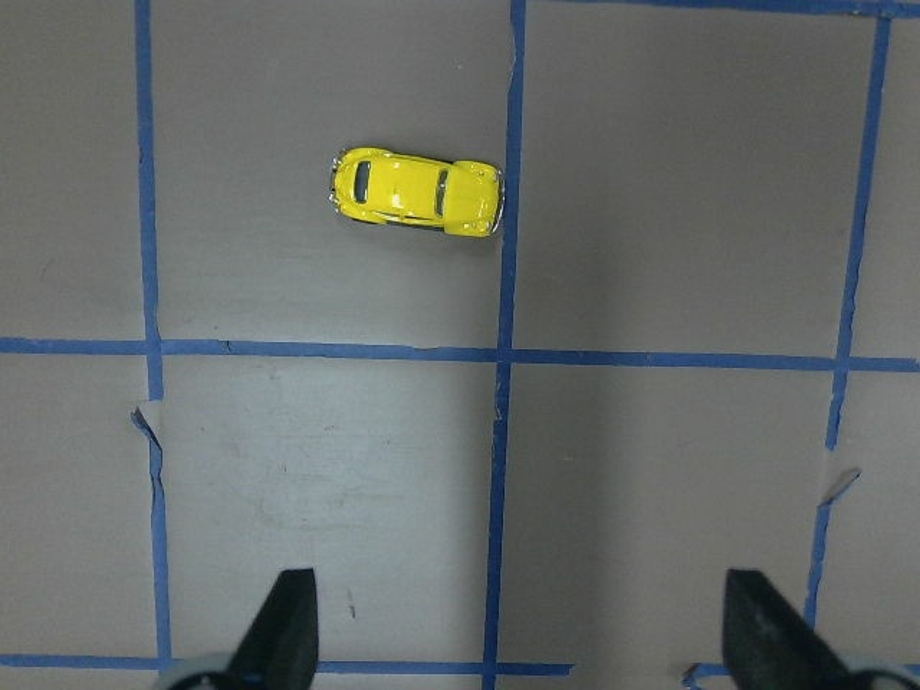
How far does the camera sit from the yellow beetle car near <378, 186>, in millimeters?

Approx. 418 mm.

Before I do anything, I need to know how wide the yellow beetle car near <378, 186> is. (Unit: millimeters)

Approx. 42 mm.

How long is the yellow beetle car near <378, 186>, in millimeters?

Approx. 111 mm.

